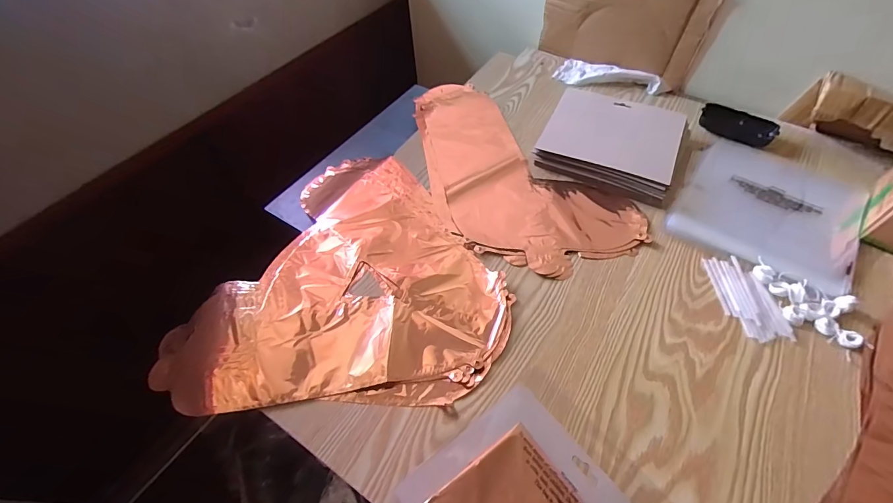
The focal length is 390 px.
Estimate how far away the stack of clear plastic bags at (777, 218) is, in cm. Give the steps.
Edges: (686, 181), (858, 248)
True size ≈ 25.4 cm
Size in the image = √((858 - 686)² + (248 - 181)²) = 185 px
Distance from the camera = focal length · true size / size in the image = 390 · 25.4 / 185 = 53.5 cm
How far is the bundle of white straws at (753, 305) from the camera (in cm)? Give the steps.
Edges: (712, 257), (793, 341)
True size ≈ 13.7 cm
Size in the image = √((793 - 712)² + (341 - 257)²) = 117 px
Distance from the camera = focal length · true size / size in the image = 390 · 13.7 / 117 = 45.7 cm
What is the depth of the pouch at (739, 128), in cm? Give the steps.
Edges: (701, 111), (776, 136)
True size ≈ 13.1 cm
Size in the image = √((776 - 701)² + (136 - 111)²) = 79 px
Distance from the camera = focal length · true size / size in the image = 390 · 13.1 / 79 = 64.7 cm
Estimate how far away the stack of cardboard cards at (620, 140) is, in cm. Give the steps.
Edges: (548, 121), (676, 164)
True size ≈ 21.0 cm
Size in the image = √((676 - 548)² + (164 - 121)²) = 135 px
Distance from the camera = focal length · true size / size in the image = 390 · 21.0 / 135 = 60.7 cm
